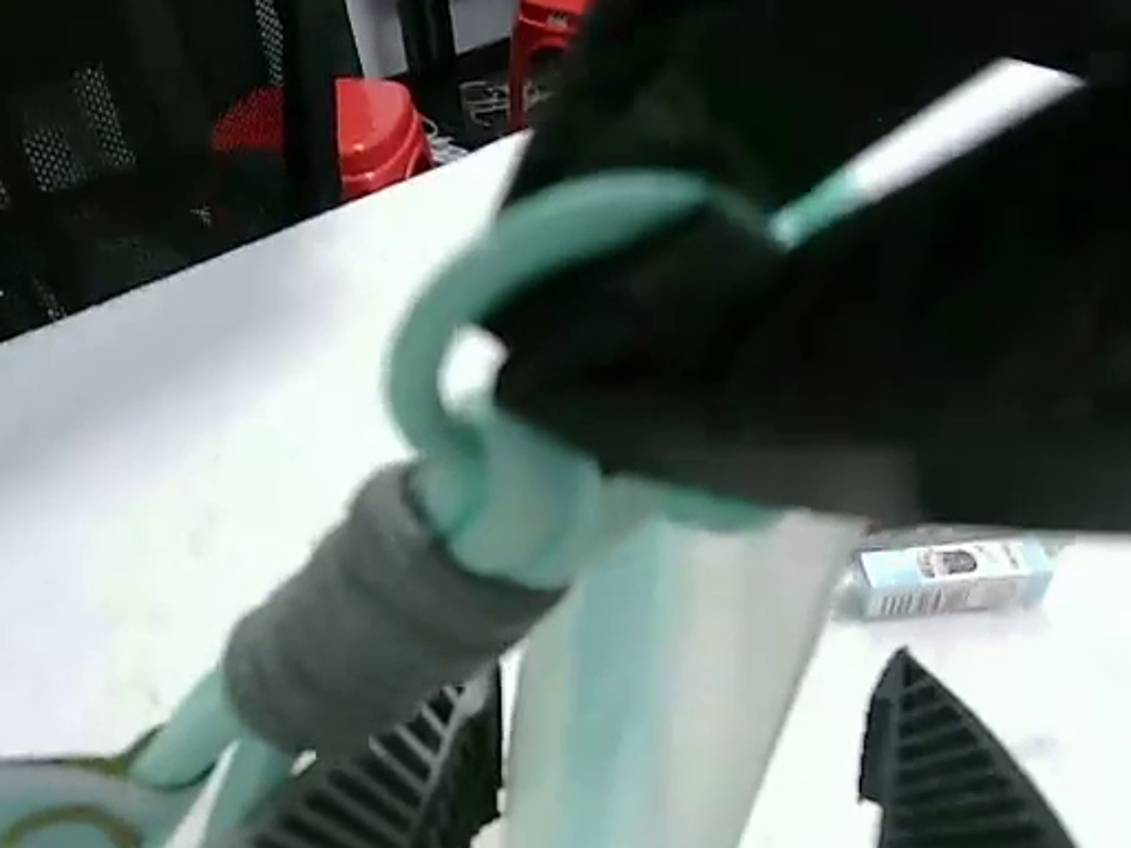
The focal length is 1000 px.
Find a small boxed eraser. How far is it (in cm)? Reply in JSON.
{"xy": [1001, 573], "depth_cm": 30.9}
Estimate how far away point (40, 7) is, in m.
0.46
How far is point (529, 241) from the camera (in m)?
0.07
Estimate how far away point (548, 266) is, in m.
0.07
